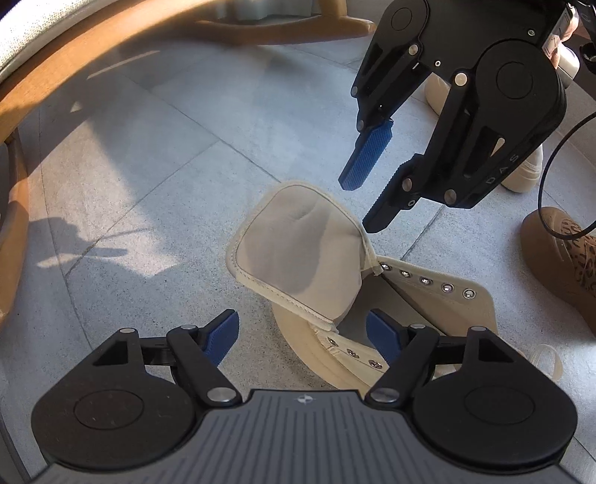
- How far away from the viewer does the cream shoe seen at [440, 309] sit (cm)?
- 18.1 cm
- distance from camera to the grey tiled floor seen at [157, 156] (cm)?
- 36.3 cm
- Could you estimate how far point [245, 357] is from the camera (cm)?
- 23.9 cm
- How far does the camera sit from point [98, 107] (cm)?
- 47.3 cm
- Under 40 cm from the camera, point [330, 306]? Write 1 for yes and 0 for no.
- 1
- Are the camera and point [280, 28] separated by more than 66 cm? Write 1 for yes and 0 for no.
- 0
